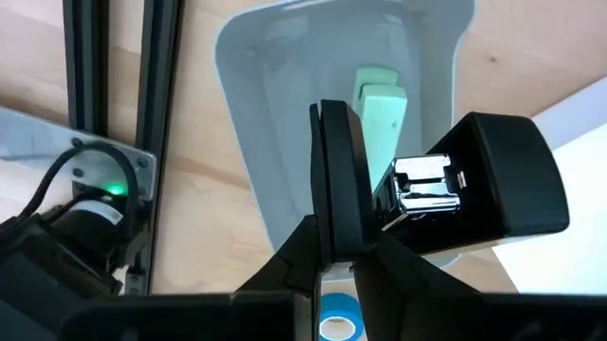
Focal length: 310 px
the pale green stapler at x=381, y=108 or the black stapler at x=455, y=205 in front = the black stapler
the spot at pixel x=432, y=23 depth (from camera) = 21.2 centimetres
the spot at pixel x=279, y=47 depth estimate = 22.4 centimetres
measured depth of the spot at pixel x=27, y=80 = 26.7 centimetres
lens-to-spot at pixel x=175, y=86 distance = 26.5 centimetres
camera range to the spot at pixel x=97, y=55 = 24.5 centimetres
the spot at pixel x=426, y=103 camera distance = 23.9 centimetres
